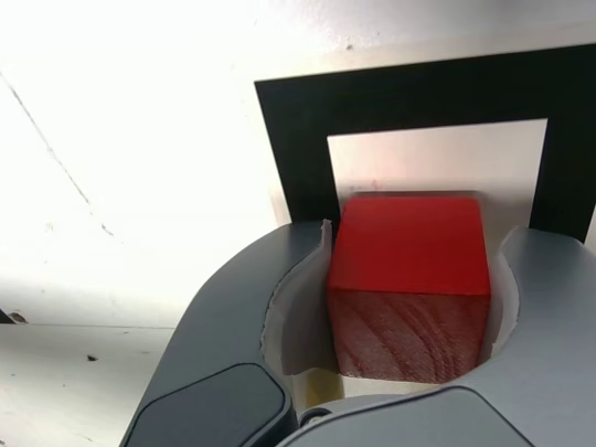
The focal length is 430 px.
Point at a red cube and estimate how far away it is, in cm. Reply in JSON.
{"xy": [407, 287], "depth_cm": 10.6}
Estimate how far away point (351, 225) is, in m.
0.125
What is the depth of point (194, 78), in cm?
12.3
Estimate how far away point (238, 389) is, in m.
0.072
